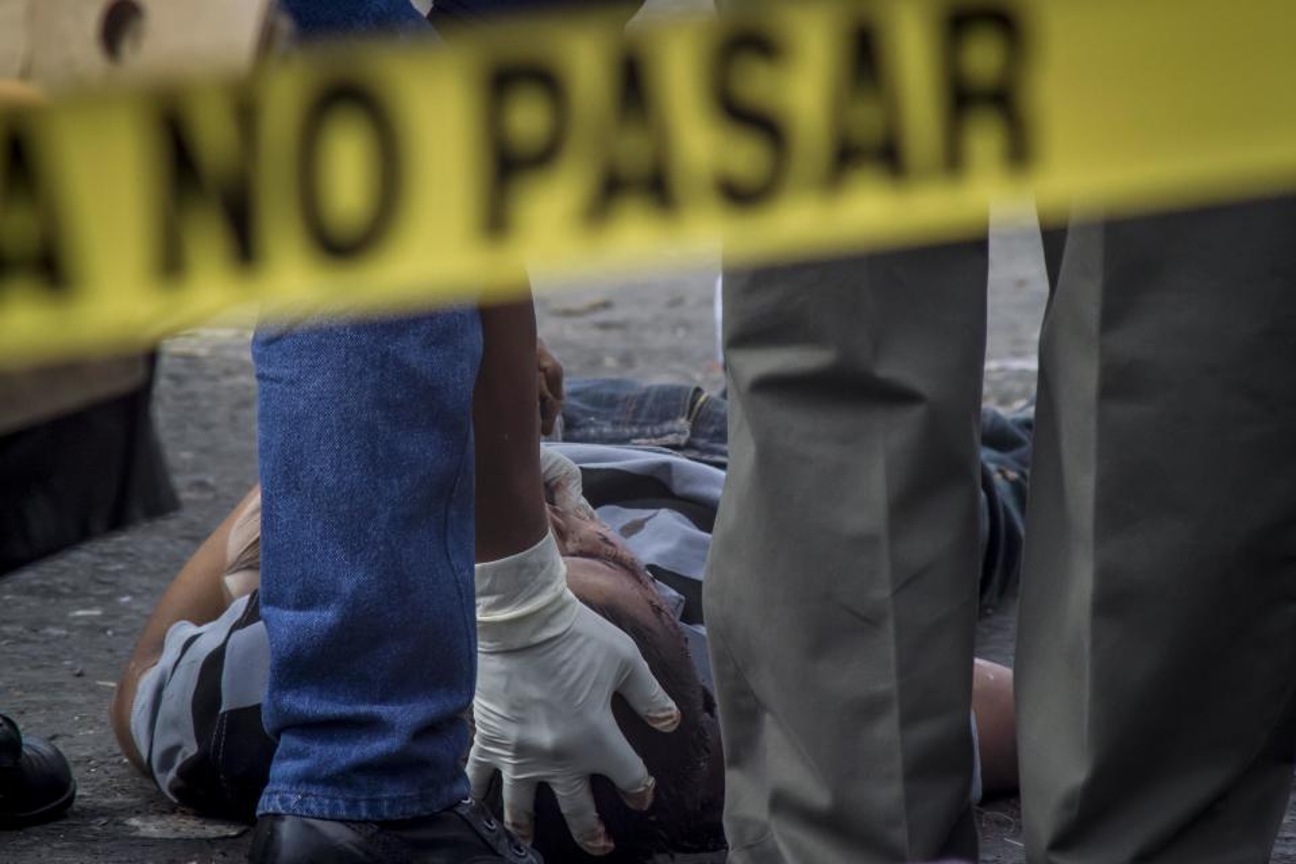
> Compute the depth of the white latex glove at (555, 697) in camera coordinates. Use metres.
2.10 m.
